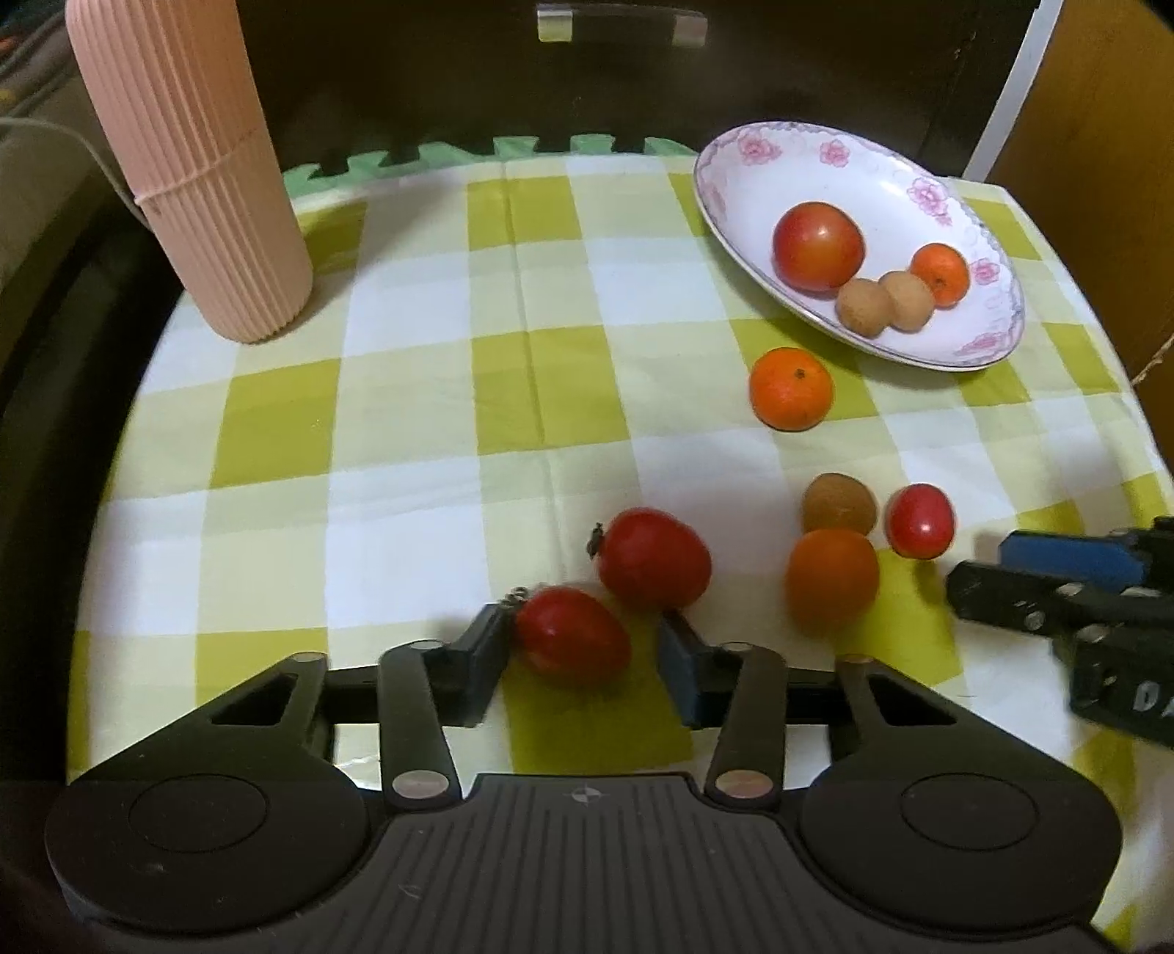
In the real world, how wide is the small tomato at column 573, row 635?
About 3.4 centimetres.
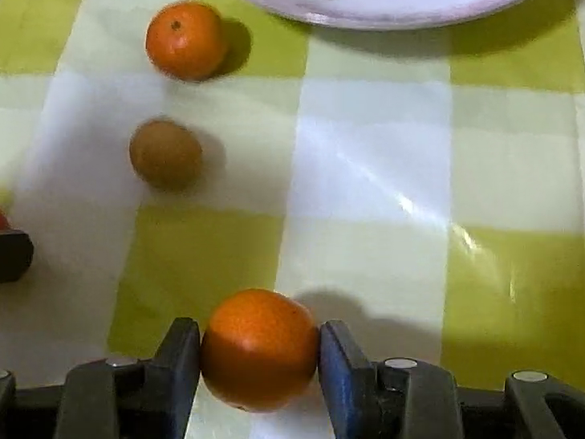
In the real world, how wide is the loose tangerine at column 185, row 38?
About 3.3 centimetres.
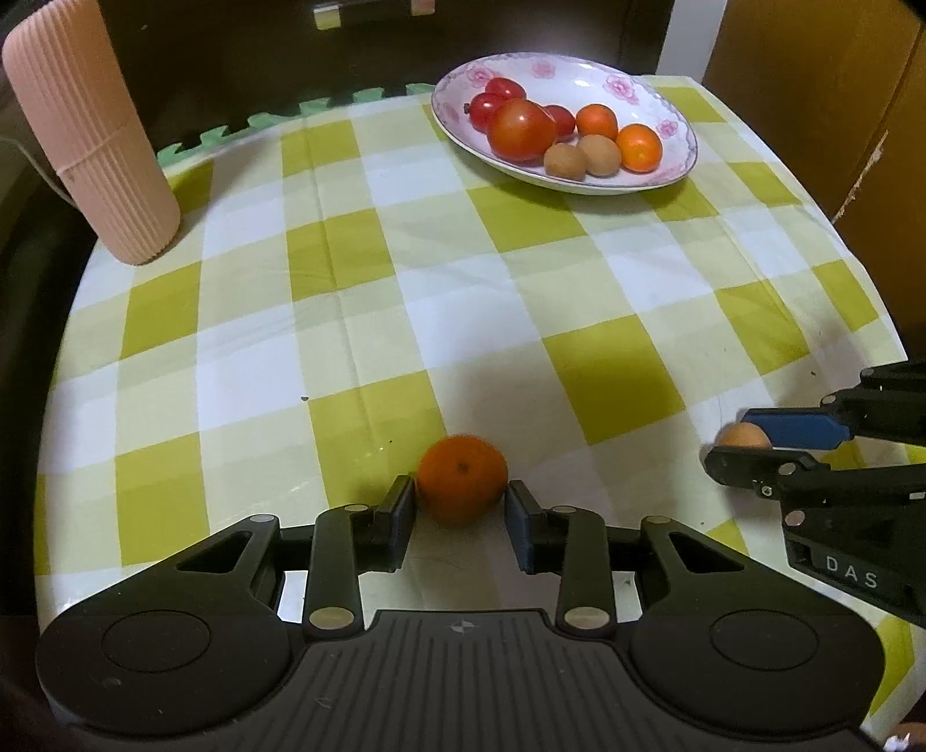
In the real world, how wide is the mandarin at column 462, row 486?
About 3.2 centimetres.
